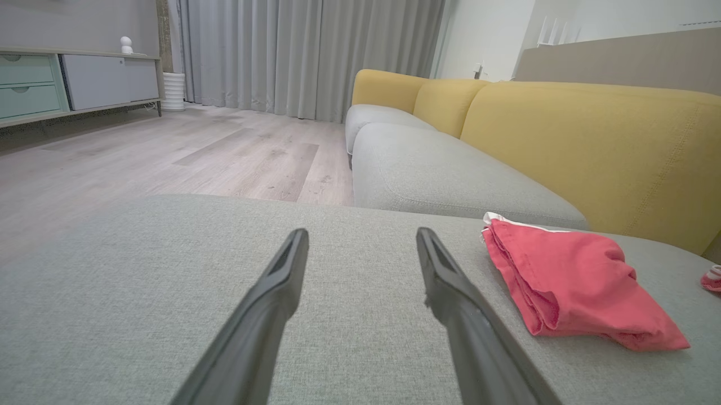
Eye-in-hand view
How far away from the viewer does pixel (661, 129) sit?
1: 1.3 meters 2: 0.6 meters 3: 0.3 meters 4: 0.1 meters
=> 2
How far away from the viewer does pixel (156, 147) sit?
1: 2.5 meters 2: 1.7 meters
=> 2
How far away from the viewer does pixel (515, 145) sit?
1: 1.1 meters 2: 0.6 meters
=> 1
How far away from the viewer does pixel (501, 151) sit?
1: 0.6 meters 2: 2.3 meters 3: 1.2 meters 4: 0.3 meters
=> 3
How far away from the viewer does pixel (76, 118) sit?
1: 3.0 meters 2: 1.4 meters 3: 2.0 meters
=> 3
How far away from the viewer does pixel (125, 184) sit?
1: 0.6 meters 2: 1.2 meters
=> 2
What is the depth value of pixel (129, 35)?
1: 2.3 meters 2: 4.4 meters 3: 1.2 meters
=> 1
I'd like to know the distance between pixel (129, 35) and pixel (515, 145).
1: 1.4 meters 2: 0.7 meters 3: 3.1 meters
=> 3
